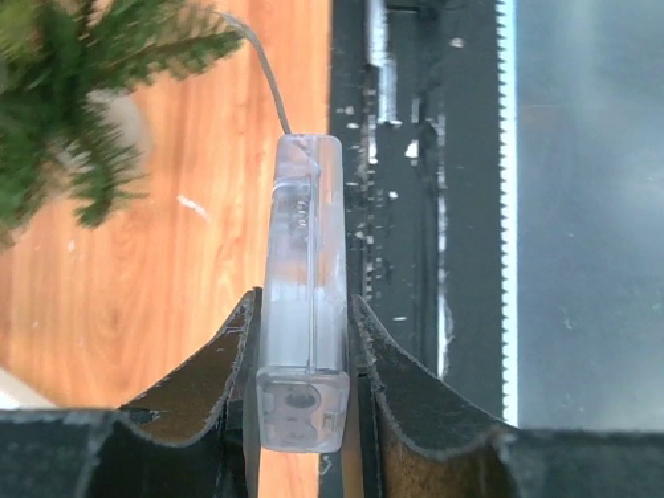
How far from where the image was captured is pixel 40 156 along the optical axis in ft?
0.798

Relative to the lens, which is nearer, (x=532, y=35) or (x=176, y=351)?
(x=176, y=351)

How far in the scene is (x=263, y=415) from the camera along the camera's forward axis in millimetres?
113

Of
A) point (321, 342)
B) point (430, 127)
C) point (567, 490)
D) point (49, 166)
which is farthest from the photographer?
point (430, 127)

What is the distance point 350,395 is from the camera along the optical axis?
0.113 meters

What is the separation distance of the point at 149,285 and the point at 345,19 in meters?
0.290

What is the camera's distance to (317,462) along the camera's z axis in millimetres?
477

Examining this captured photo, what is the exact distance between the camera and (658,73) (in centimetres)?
52.7

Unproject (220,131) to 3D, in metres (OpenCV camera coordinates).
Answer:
(-0.096, -0.101, 0.487)

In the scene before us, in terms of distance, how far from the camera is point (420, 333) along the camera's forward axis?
0.491 meters

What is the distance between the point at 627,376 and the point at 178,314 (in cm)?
38.8

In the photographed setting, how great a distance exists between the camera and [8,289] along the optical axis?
1.512ft

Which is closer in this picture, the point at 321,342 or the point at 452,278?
the point at 321,342

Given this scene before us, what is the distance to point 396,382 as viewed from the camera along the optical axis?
9.0 cm

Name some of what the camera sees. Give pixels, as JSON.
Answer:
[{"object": "clear plastic box", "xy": [305, 297]}, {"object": "thin wire", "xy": [269, 77]}]

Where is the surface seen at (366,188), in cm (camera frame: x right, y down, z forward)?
(2.9, -5.2, 49.8)

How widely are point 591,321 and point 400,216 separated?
0.620 ft

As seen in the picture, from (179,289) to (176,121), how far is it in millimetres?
144
